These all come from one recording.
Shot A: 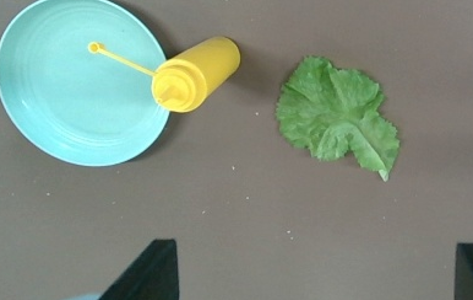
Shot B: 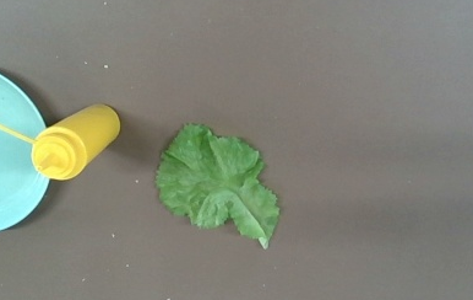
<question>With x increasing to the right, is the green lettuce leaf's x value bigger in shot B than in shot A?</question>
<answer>No.</answer>
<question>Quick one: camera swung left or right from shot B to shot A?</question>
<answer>Left.</answer>
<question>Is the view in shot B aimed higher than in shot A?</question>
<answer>Yes.</answer>
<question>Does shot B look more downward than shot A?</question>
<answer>No.</answer>
